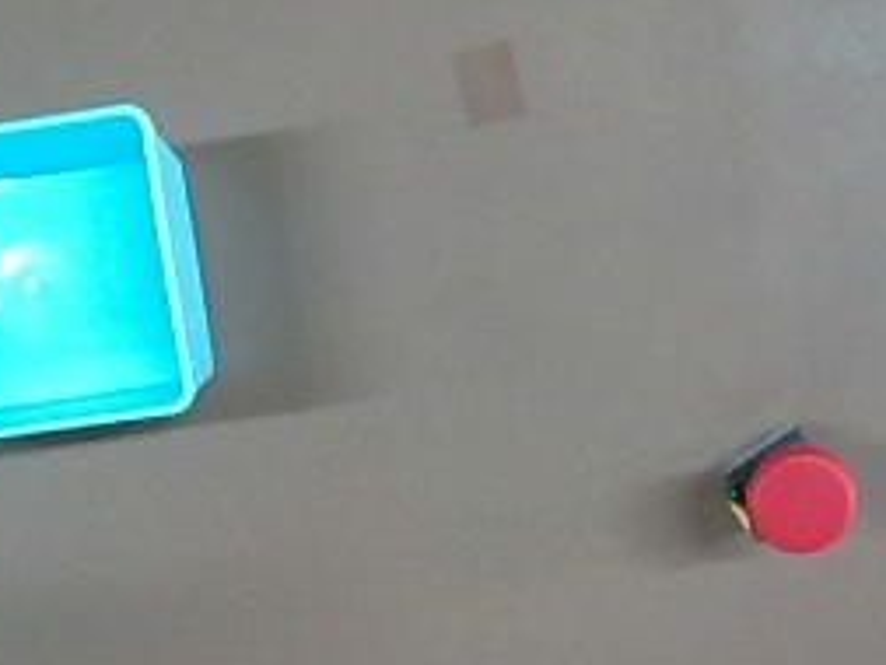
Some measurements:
<question>Camera-to-red button range (millimetres)? A rough figure will do. Tell me briefly.</question>
<answer>Roughly 482 millimetres from the viewpoint.</answer>
<question>Please work out how wide the red button is. I need it in millimetres. A rough figure will do. Tell me briefly.</question>
<answer>Maybe 40 millimetres.</answer>
